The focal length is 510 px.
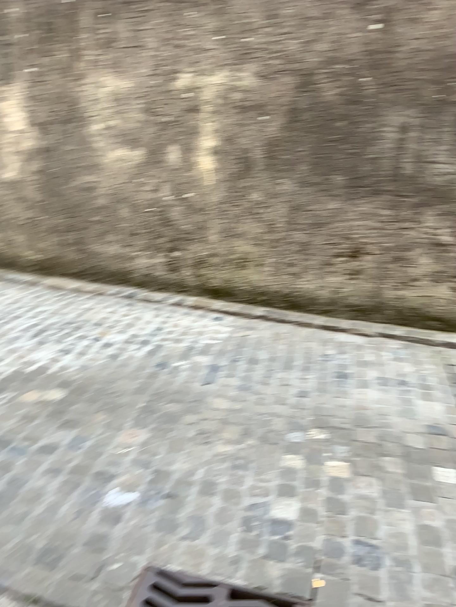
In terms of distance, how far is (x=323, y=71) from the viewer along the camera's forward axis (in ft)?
10.3

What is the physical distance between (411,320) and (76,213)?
8.71ft

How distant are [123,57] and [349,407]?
2.86 m

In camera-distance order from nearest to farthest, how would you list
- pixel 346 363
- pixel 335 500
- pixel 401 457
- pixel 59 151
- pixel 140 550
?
pixel 140 550, pixel 335 500, pixel 401 457, pixel 346 363, pixel 59 151

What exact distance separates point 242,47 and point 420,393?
95.0 inches

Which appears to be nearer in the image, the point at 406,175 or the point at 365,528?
the point at 365,528

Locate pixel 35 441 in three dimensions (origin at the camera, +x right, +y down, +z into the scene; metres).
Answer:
(-0.84, 0.61, 2.19)

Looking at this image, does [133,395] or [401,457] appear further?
[133,395]

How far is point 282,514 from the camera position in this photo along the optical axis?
5.94 ft

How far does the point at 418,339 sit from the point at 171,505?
2020 millimetres

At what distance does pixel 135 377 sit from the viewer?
2727 mm

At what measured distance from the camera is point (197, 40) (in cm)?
338

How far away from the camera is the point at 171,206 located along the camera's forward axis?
3734mm

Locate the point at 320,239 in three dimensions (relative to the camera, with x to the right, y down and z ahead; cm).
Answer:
(62, -42, 340)

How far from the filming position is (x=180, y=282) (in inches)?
152

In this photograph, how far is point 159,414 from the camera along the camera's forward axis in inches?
94.1

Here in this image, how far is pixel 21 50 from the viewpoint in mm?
3863

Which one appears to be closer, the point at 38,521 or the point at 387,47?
the point at 38,521

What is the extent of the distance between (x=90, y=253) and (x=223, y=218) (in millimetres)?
1203

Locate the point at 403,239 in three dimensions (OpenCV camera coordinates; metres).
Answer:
(1.11, -0.40, 3.21)

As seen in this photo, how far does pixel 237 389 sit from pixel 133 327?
1.03m

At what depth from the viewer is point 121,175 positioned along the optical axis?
12.5 ft

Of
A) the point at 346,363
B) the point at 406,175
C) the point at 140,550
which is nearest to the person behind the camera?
the point at 140,550
